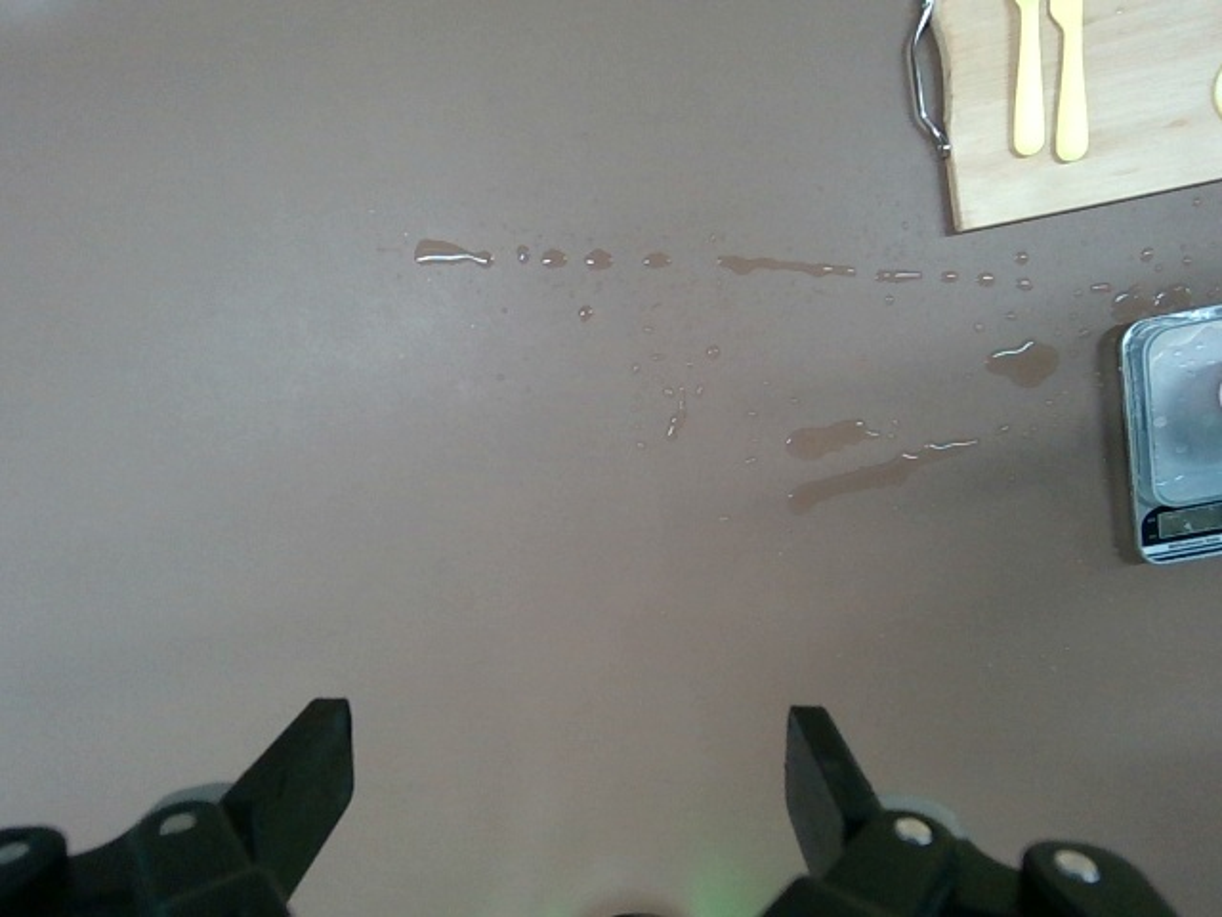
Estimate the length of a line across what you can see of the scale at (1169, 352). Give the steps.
True span ≈ 20.3 cm
Opposite edges: (1171, 316), (1171, 562)
Apparent span = 562 - 316 = 246 px
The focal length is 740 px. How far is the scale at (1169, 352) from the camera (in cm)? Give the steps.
Depth = focal length × true span / apparent span = 740 × 20.3 / 246 = 61.1 cm
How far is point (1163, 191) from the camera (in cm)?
57.4
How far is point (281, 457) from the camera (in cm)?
63.5
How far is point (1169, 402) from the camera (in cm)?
56.6
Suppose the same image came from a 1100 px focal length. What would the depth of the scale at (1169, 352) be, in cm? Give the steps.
Depth = focal length × true span / apparent span = 1100 × 20.3 / 246 = 90.8 cm
